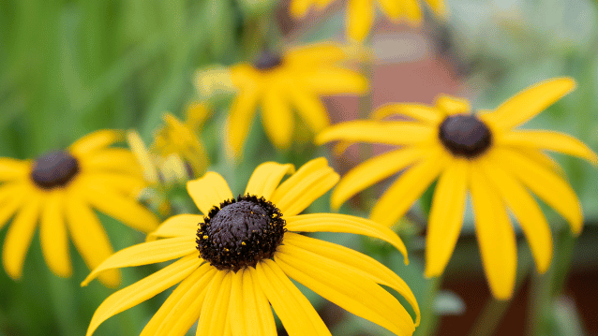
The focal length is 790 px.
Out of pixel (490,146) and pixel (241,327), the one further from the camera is pixel (490,146).
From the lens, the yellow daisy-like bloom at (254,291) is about 150 mm away.
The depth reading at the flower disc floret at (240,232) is 148 mm.
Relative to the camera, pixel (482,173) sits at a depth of 185 mm.
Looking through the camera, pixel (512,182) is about 184 mm away.
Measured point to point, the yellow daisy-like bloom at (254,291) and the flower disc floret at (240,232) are 12 mm apart.
